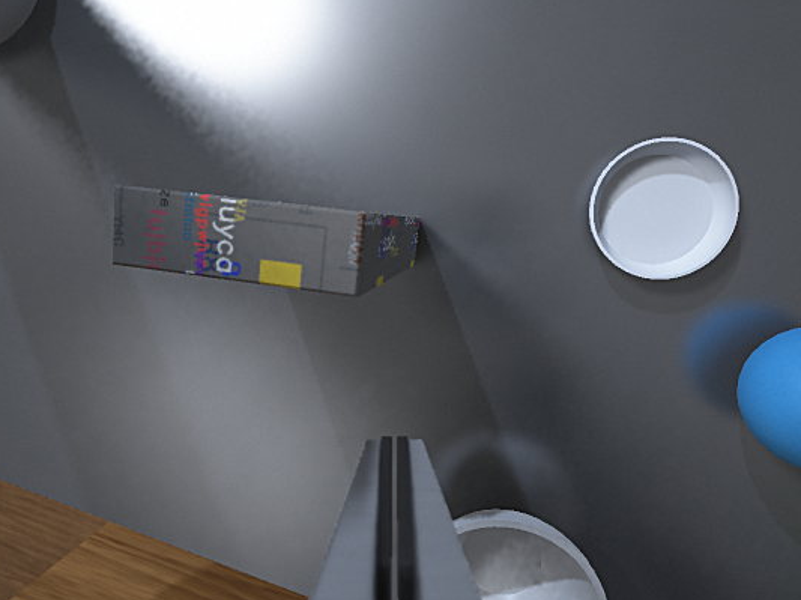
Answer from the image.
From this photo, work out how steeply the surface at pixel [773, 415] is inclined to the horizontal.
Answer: approximately 62 degrees
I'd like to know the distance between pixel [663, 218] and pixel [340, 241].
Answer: approximately 159 millimeters
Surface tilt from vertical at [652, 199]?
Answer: approximately 90 degrees
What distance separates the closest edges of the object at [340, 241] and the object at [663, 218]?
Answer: approximately 74 millimeters
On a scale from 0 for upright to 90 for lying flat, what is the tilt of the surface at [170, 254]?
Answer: approximately 90 degrees
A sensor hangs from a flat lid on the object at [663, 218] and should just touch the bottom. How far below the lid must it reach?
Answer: approximately 10 millimeters
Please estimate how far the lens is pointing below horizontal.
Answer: approximately 78 degrees
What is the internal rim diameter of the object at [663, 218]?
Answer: approximately 55 millimeters
